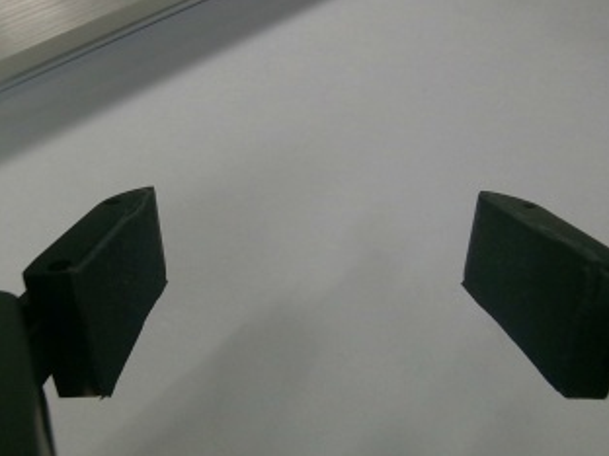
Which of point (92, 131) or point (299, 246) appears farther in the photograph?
point (92, 131)

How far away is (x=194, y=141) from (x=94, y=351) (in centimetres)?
12.9

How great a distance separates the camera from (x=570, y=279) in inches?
3.04

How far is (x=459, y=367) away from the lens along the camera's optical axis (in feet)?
0.46

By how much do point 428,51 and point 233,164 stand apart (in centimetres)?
12.7

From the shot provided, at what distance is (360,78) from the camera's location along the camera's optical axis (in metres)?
0.21

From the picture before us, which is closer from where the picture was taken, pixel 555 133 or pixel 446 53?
pixel 555 133

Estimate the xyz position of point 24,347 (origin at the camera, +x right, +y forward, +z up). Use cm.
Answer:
(-4.0, 5.9, -1.7)

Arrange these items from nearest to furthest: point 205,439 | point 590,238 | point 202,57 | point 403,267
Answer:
point 590,238
point 205,439
point 403,267
point 202,57

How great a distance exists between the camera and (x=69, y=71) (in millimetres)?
207

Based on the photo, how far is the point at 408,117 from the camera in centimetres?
20.1

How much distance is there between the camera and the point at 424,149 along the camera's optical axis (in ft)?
0.63

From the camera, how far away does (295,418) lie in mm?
128

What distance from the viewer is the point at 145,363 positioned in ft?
0.44

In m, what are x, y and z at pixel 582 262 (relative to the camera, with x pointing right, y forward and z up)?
(0.048, 0.075, -0.006)

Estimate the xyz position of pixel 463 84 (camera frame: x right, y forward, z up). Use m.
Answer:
(0.080, 0.216, 0.072)

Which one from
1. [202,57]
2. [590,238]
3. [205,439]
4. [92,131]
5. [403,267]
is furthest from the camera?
[202,57]

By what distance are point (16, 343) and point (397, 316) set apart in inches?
4.56

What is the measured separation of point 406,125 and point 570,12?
147mm

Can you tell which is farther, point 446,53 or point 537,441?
point 446,53

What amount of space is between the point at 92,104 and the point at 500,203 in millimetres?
182

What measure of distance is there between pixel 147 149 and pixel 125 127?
17 millimetres

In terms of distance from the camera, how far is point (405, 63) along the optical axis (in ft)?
0.73
